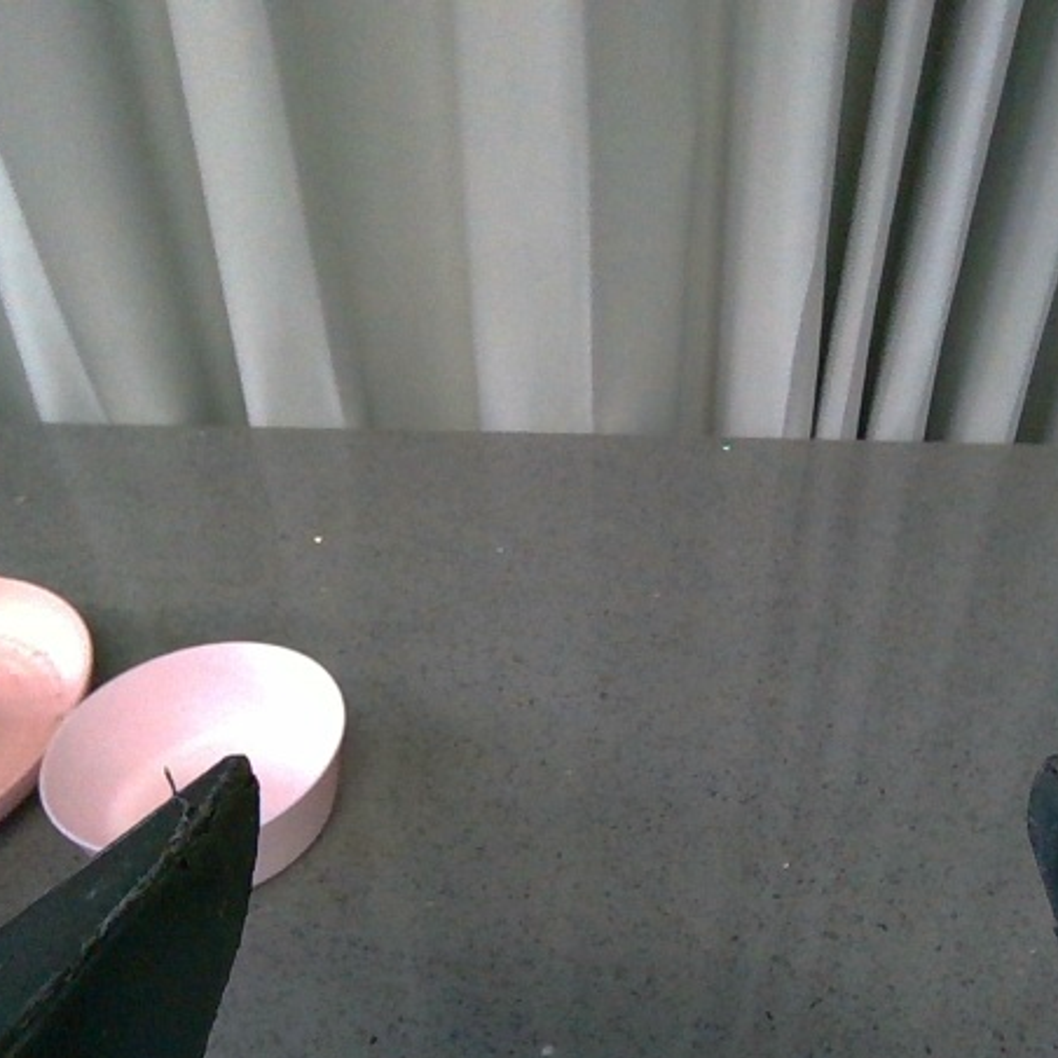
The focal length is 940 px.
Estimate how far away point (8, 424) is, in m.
0.735
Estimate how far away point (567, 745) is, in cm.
43.3
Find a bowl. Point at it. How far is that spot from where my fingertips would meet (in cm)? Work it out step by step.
Where the fingertips would meet: at (640, 782), depth ≈ 10.0 cm
Bowl: at (188, 708), depth ≈ 42.7 cm
Forward = object depth - fingertip depth = 42.7 - 10.0 = 32.7 cm
Right of the fingertips ≈ -18.2 cm
Down from the fingertips ≈ 4.0 cm
Straight-line distance = √(forward² + right² + down²) = √(32.7² + (-18.2)² + 4.0²) = 37.6 cm
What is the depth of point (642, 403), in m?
0.706
